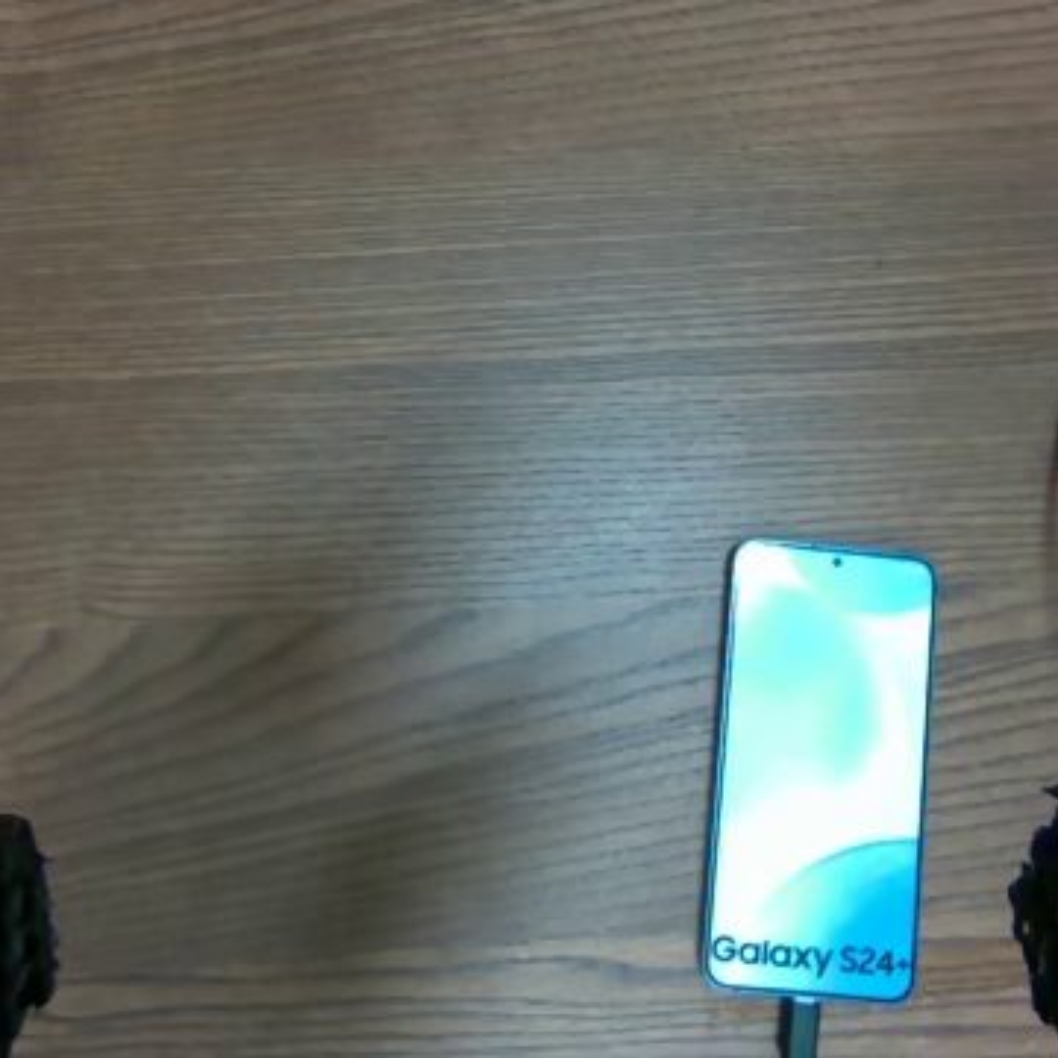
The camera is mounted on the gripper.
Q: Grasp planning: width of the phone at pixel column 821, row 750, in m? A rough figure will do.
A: approx. 0.08 m
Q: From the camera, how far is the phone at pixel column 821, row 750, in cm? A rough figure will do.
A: approx. 34 cm
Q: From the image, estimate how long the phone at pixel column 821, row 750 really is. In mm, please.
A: approx. 158 mm
